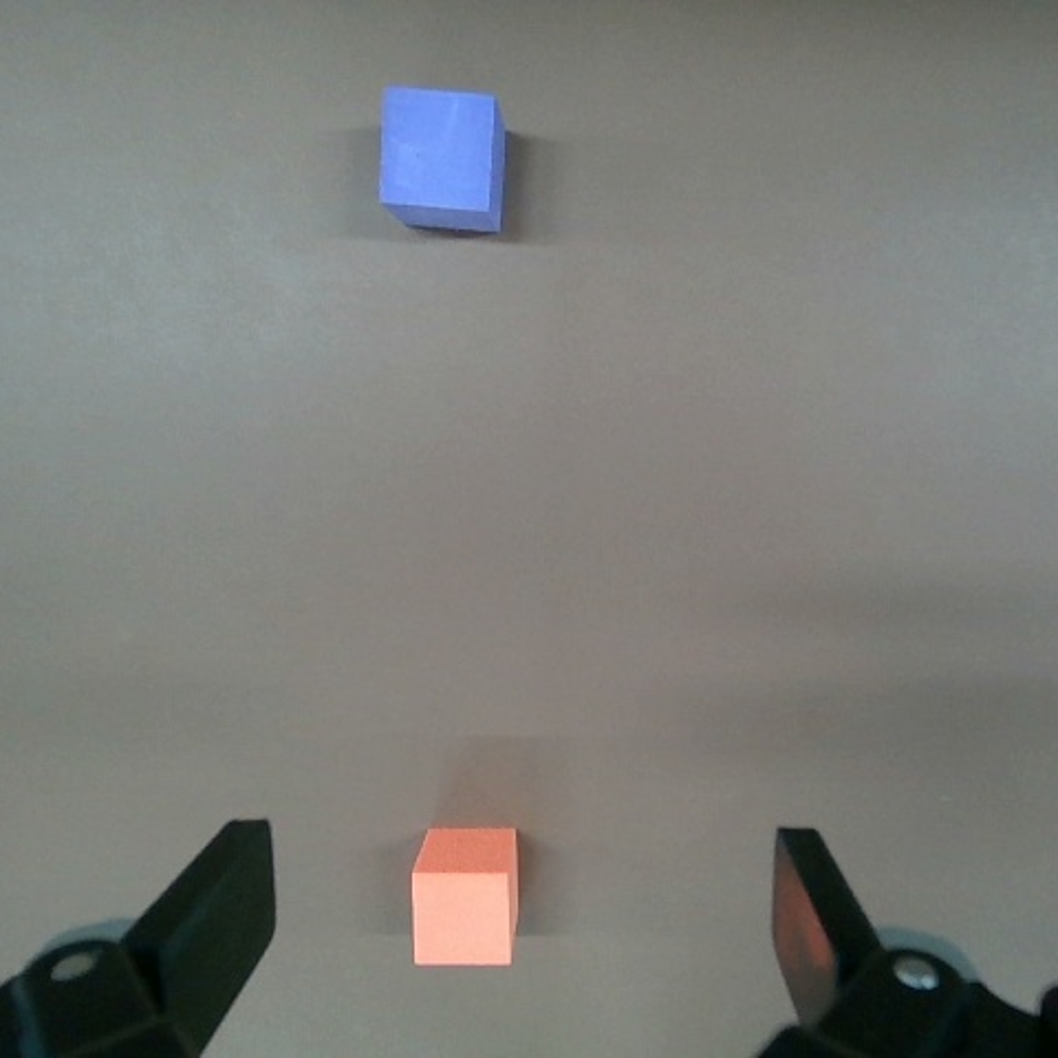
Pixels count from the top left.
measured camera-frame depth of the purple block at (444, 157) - 0.459 m
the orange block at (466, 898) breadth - 0.067 m
